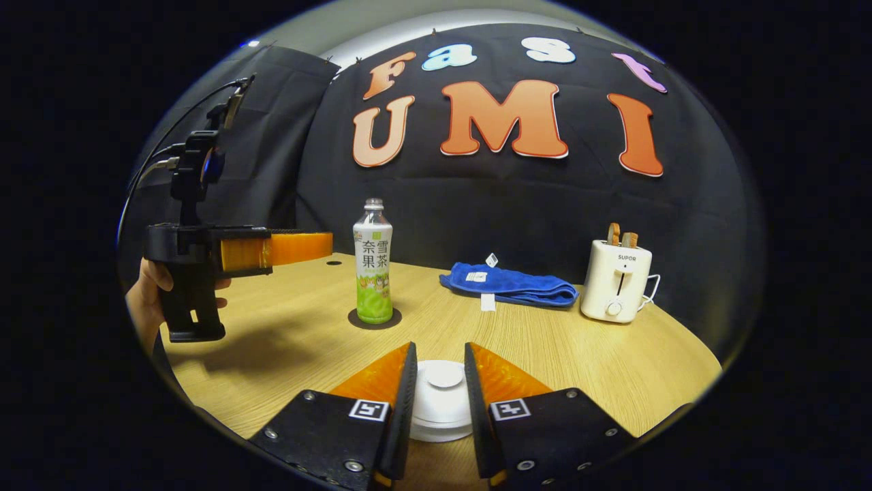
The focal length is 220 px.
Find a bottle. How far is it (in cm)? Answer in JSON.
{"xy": [372, 272], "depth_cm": 30.3}
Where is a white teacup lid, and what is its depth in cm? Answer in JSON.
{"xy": [441, 402], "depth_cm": 8.8}
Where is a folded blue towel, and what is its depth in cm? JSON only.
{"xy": [511, 284], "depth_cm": 46.8}
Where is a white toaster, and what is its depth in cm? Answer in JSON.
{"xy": [616, 286], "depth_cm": 28.2}
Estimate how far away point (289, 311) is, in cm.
32.1
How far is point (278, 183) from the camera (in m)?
0.771
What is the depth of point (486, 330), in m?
0.318
